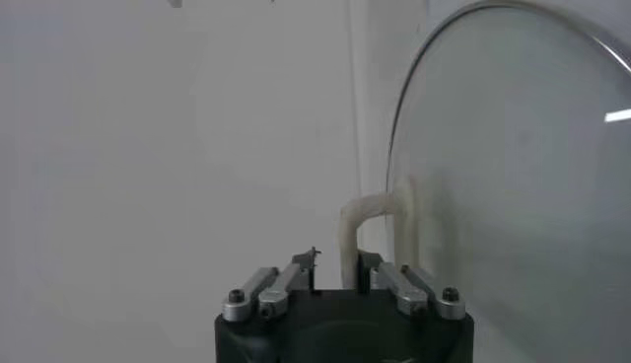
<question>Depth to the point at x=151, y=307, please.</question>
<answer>51.3 centimeters</answer>
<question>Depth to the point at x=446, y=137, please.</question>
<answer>19.8 centimeters</answer>
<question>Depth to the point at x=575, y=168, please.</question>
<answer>10.7 centimeters</answer>
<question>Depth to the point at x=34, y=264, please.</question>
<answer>49.7 centimeters</answer>
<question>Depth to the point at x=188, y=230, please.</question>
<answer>52.2 centimeters</answer>
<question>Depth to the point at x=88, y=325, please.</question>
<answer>50.3 centimeters</answer>
